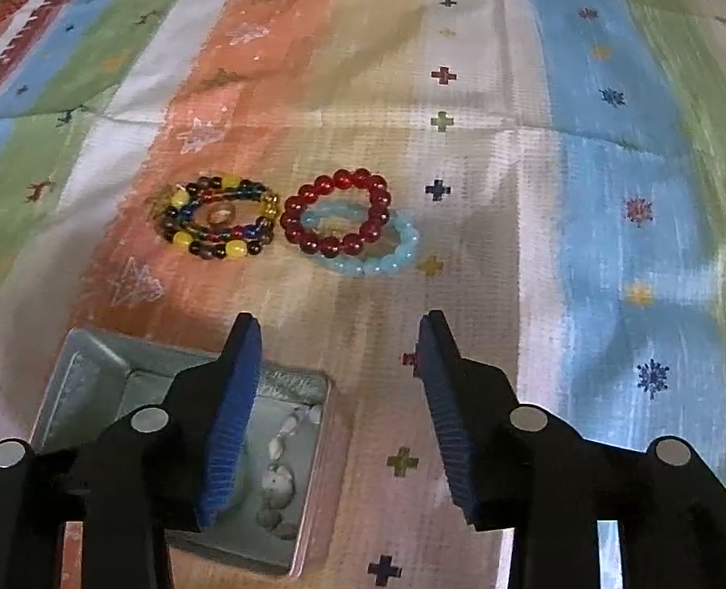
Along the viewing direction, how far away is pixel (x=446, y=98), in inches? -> Around 13.6 inches.
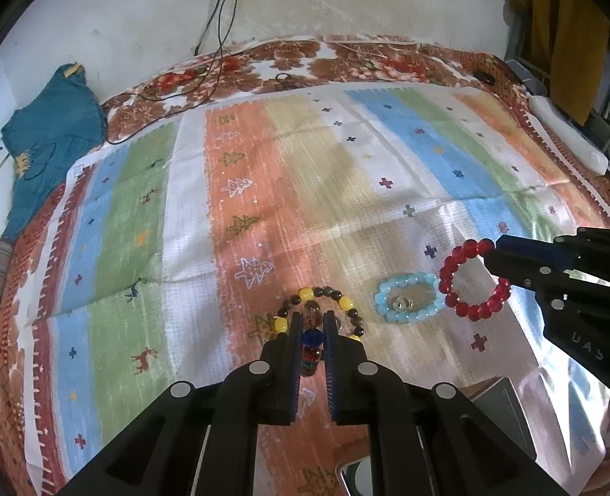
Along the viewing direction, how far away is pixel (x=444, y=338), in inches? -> Around 8.2 inches.
